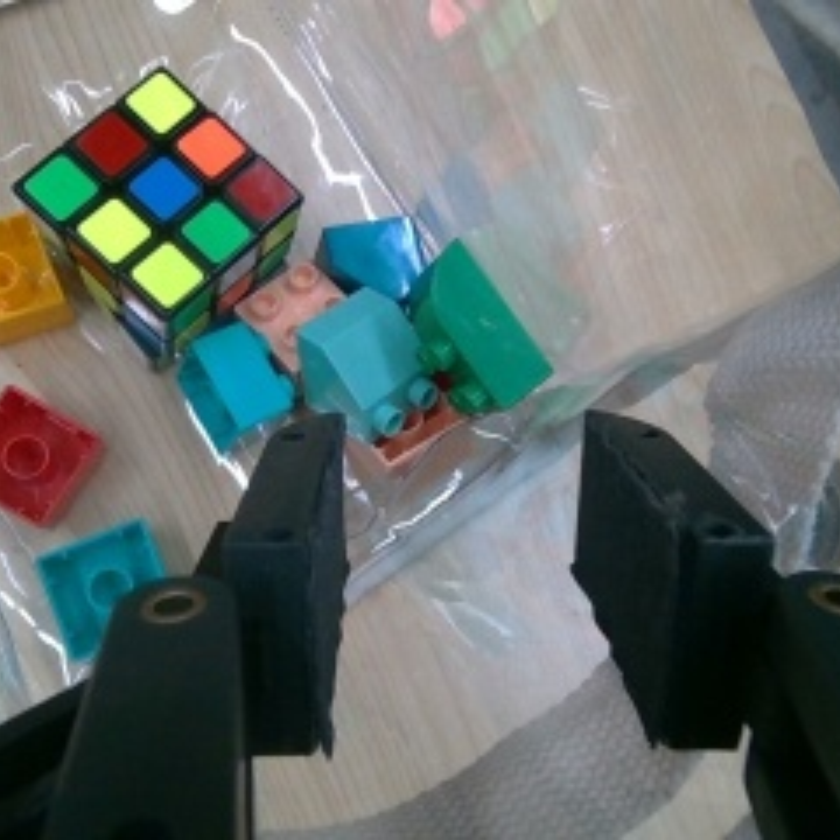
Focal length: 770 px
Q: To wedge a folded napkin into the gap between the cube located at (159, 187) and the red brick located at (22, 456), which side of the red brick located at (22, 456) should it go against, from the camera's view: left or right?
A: right
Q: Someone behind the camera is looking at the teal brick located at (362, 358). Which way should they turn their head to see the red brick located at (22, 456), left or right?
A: left
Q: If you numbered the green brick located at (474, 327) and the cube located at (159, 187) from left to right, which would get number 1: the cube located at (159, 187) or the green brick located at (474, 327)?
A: the cube
